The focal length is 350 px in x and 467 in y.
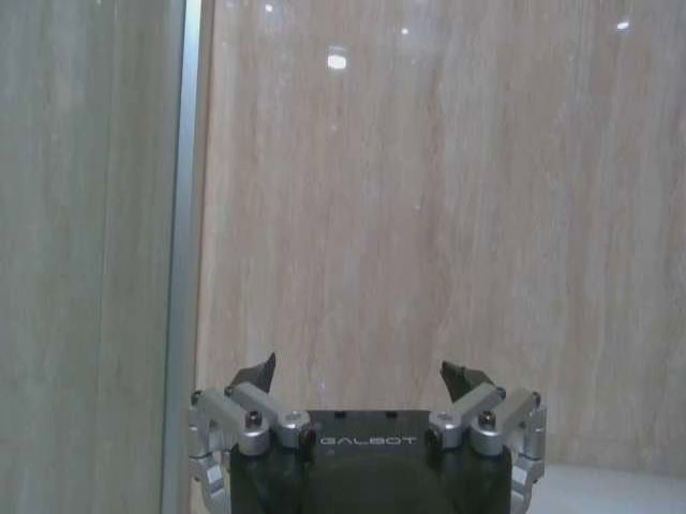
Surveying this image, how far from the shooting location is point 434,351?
1.782ft

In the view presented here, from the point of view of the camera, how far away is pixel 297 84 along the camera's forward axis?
1.788 feet

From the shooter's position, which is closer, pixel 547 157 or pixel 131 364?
pixel 131 364

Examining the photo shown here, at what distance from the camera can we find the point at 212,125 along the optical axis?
0.537 m

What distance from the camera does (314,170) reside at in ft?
1.779

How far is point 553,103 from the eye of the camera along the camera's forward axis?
0.562m

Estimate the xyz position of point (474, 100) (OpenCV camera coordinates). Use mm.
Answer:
(206, -196, 558)

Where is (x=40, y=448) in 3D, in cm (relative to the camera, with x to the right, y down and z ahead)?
(-42.6, 19.5, 48.7)

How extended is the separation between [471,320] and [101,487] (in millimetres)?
547

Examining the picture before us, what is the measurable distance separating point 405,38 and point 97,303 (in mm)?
549

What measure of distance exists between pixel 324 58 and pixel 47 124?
1.384 ft

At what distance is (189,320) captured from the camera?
1.711ft

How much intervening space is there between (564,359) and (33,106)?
0.866 m

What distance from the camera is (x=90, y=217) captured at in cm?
50.1

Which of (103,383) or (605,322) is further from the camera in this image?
(605,322)

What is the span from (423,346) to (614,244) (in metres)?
0.335

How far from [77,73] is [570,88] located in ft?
2.519

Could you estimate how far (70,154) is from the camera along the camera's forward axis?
51.6 cm

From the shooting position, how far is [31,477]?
49.0 centimetres

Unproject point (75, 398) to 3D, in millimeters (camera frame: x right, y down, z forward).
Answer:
(-373, 142, 481)
